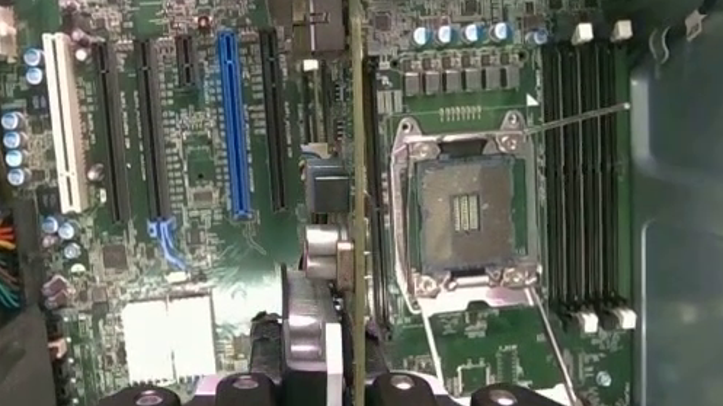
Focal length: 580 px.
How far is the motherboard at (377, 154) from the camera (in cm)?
29.7
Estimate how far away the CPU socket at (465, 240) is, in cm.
29.7
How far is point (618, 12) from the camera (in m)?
0.29
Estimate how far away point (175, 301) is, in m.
0.29
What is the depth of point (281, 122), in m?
0.29
